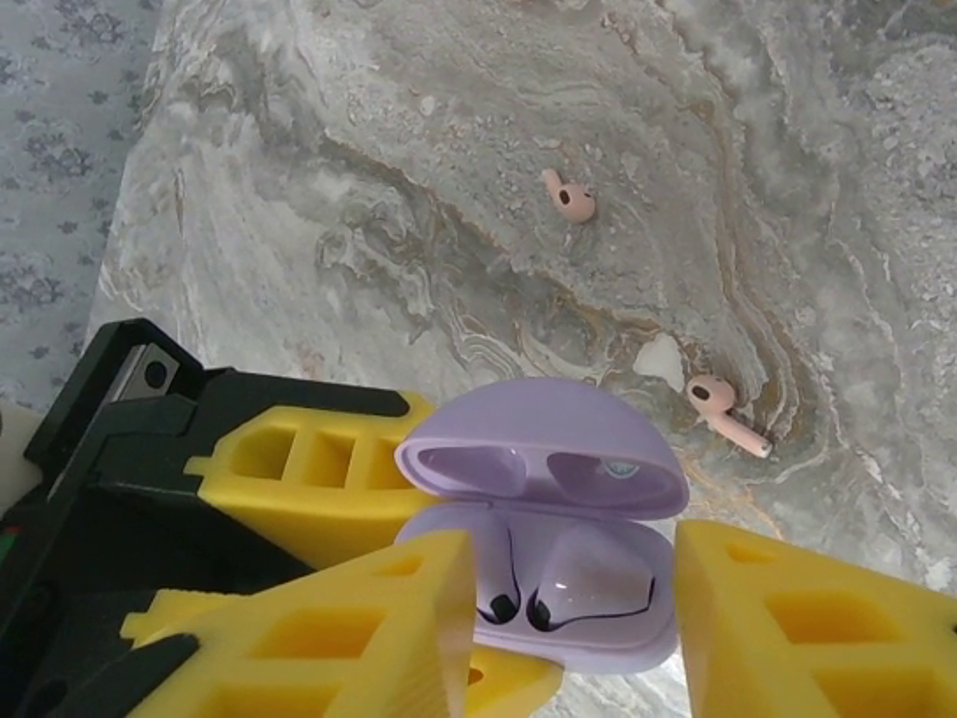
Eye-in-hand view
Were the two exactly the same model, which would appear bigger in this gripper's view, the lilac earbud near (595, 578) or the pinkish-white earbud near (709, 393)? the lilac earbud
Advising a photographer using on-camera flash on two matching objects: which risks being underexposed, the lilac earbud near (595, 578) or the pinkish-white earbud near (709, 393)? the pinkish-white earbud
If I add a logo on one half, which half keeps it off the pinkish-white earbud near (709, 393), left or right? left
